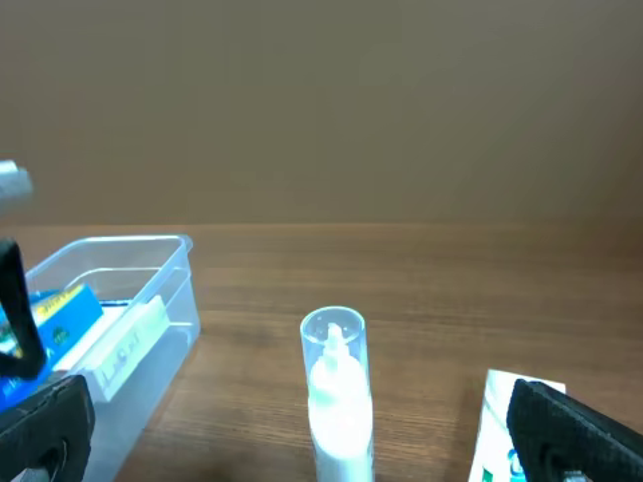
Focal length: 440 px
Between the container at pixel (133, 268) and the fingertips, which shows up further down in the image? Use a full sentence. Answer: In the image, the fingertips appear further down.
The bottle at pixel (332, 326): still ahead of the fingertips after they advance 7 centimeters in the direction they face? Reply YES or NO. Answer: YES
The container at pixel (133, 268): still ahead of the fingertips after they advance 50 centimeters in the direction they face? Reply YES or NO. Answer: NO
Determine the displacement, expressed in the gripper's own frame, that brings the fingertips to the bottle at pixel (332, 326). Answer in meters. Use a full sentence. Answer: Using the gripper's own axes, the move from the fingertips to the bottle at pixel (332, 326) is 0.009 meters to the right, 0.045 meters down and 0.089 meters forward.
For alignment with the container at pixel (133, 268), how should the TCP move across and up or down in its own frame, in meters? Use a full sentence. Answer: In the end effector's frame, pointing the fingers straight at the container at pixel (133, 268) calls for a shift of 0.175 meters to the left and 0.128 meters down.
